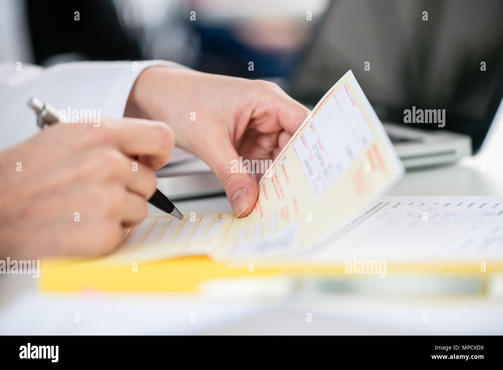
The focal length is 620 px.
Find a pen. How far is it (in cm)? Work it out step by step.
Pixel: (53, 117)
Edges: (29, 100), (181, 218)
Span in pixels = sqrt((181 - 29)^2 + (218 - 100)^2) = 192 px
Real span: about 11.3 cm
Depth = focal length * real span / span in pixels = 620 * 11.3 / 192 = 36.5 cm
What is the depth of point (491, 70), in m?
0.521
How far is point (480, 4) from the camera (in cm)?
53.7
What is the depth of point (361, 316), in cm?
31.4
